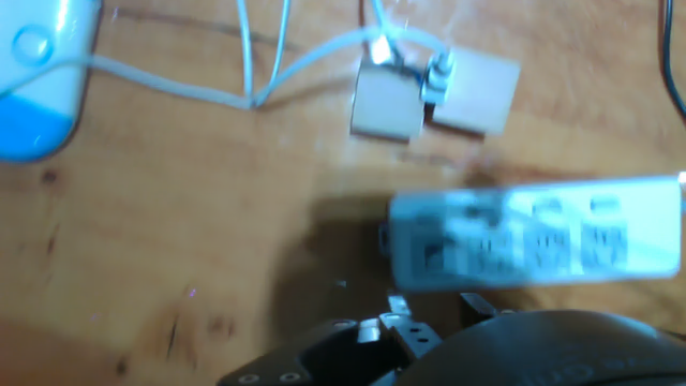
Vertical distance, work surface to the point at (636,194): 33 mm
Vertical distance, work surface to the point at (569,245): 32 mm
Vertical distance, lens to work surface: 393 mm
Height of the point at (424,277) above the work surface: 29 mm
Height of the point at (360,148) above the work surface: 0 mm
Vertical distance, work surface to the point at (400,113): 50 mm
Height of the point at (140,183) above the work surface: 0 mm
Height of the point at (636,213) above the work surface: 33 mm
